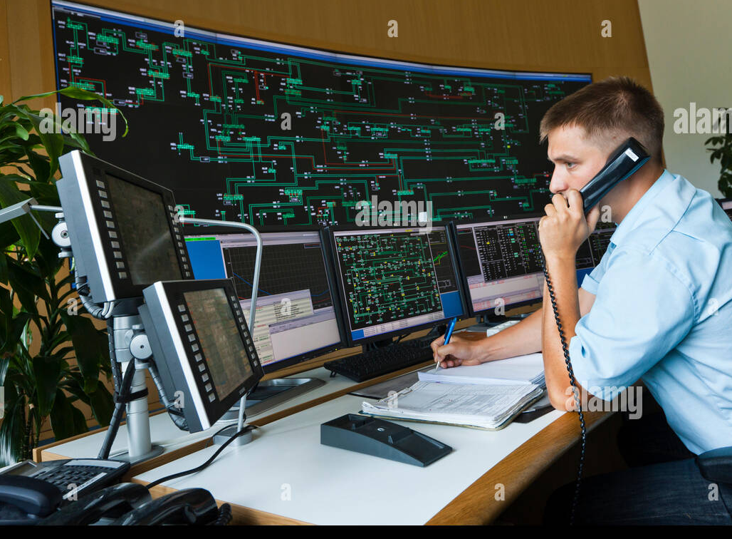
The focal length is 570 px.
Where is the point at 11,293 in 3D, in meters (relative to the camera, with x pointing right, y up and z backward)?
(-0.99, -0.06, -1.65)

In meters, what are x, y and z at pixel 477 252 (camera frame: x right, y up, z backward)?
(0.41, 0.07, -2.09)

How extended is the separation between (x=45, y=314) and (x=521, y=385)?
186 centimetres

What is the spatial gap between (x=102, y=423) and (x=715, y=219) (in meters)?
1.75

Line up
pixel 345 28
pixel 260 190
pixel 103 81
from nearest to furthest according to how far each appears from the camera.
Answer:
pixel 103 81
pixel 260 190
pixel 345 28

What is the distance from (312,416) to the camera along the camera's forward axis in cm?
130

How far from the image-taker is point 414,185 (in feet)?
11.7

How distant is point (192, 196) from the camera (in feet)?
8.80

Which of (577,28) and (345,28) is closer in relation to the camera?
(345,28)

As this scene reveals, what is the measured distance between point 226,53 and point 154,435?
85.3 inches

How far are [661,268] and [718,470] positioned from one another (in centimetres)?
33

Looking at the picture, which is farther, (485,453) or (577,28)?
(577,28)

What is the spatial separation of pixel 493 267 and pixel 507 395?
3.27ft

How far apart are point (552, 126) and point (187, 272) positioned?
89 centimetres

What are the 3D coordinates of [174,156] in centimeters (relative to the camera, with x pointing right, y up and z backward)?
(-87, 52, -264)

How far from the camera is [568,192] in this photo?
1.26 meters

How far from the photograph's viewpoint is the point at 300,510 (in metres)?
0.79

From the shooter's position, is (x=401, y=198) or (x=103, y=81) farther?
(x=401, y=198)

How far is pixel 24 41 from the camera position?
7.57ft

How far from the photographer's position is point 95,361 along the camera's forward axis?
1670 mm

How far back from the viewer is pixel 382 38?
358 cm

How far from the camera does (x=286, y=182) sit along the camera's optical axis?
3017 millimetres

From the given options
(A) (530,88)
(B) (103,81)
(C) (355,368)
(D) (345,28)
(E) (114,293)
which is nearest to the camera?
(E) (114,293)
